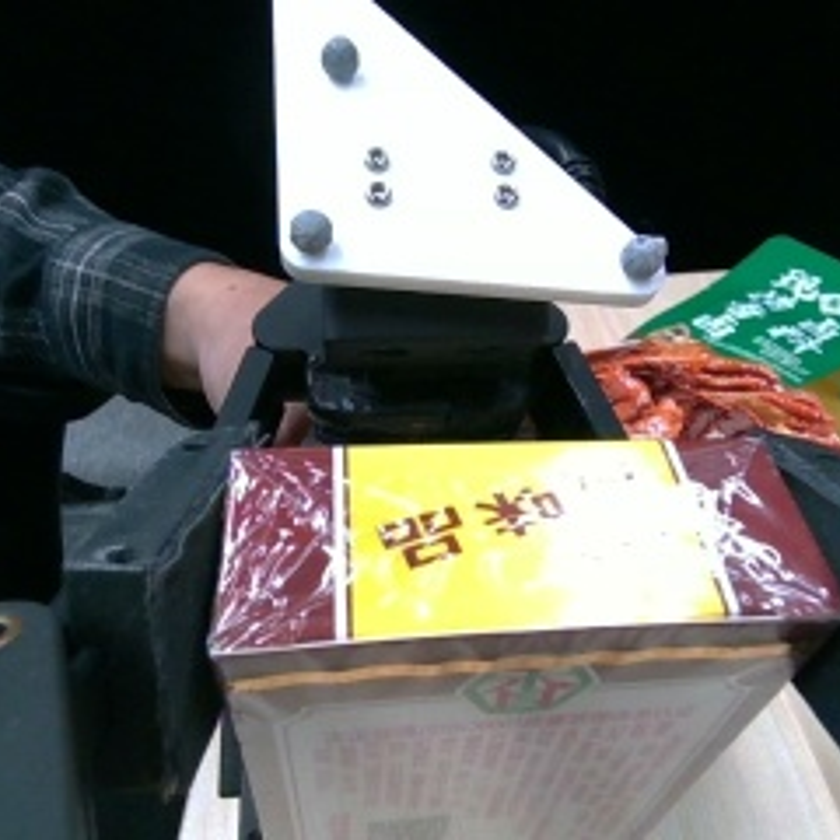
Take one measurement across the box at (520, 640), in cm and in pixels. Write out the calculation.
Real size ≈ 6.0 cm
Edge pixels: (211, 645), (824, 636)
Size in pixels = √((824 − 211)² + (645 − 636)²) = 613 px
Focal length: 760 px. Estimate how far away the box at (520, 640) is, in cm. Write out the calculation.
Distance from the camera = focal length × real size / size in pixels = 760 × 6.0 / 613 = 7.4 cm
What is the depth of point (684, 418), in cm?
36.0
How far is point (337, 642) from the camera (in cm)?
6.8
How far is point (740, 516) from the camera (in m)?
0.082
